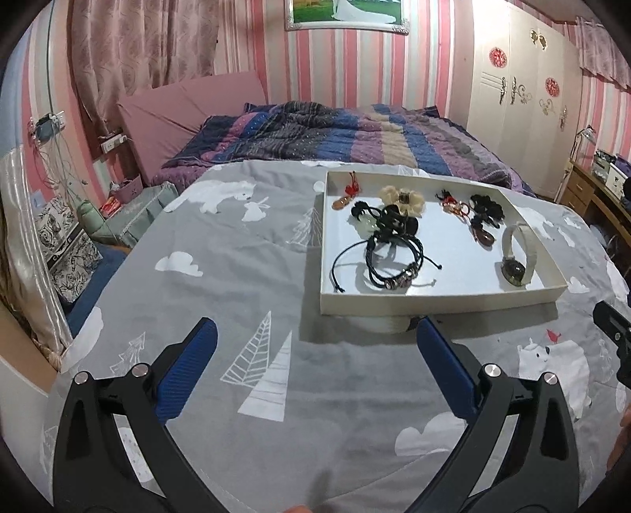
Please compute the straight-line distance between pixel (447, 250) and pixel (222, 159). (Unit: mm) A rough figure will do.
About 1248 mm
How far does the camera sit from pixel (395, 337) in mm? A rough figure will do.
About 202 mm
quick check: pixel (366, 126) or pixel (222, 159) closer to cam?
Pixel (222, 159)
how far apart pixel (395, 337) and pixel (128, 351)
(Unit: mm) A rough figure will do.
About 264 mm
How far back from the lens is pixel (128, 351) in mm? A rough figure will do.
About 178 mm
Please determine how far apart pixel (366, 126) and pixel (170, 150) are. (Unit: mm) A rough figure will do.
About 1312 mm
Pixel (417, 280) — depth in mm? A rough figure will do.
About 250 mm
